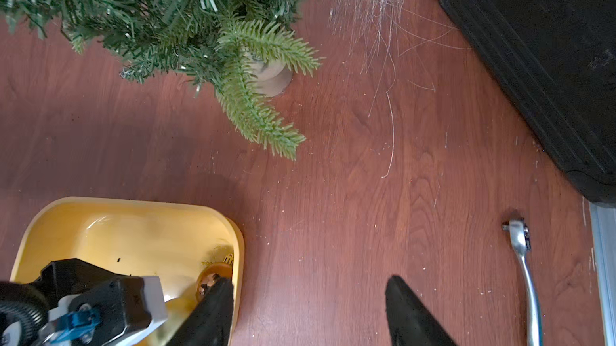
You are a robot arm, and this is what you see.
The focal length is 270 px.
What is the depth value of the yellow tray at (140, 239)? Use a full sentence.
From where the picture was taken, the yellow tray at (140, 239) is about 349 millimetres away.
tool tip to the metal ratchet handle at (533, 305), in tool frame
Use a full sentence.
Seen from the gripper's frame, the fingertips reach the metal ratchet handle at (533, 305) by moving 252 millimetres right, 203 millimetres down and 134 millimetres forward.
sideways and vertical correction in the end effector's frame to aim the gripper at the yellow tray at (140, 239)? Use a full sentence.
Aligning the claw with the yellow tray at (140, 239) in the gripper's frame takes 225 millimetres left and 174 millimetres down.
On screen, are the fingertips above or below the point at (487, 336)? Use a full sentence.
In the shot, the fingertips are above the point at (487, 336).
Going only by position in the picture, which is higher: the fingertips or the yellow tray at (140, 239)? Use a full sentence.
In the picture, the yellow tray at (140, 239) appears higher than the fingertips.
